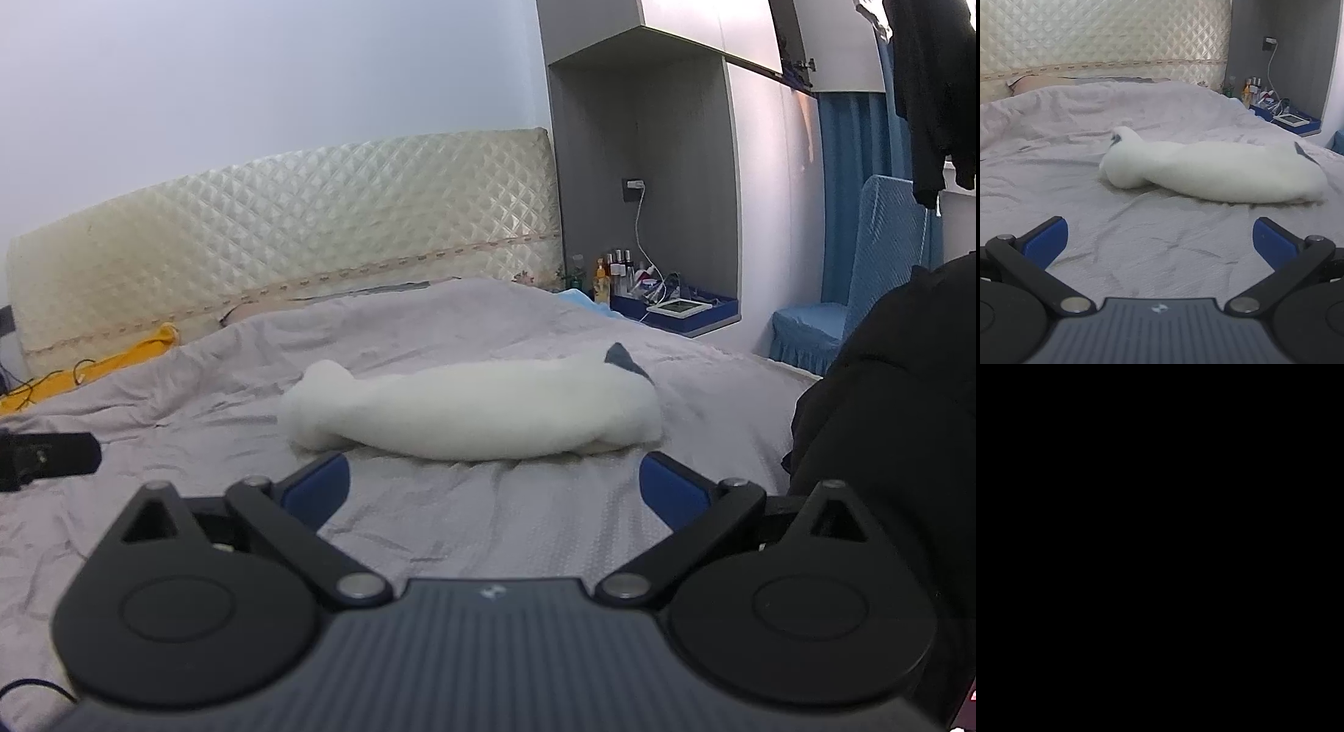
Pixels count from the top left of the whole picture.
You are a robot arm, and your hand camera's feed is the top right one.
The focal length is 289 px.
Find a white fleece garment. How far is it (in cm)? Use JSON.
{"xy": [1214, 168], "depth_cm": 57.3}
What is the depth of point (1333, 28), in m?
1.24
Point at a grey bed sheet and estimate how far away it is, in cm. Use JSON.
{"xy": [1008, 158], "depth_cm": 69.3}
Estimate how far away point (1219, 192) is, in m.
0.57
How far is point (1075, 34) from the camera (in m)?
1.08
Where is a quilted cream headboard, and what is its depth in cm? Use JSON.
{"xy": [1039, 35], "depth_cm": 101.5}
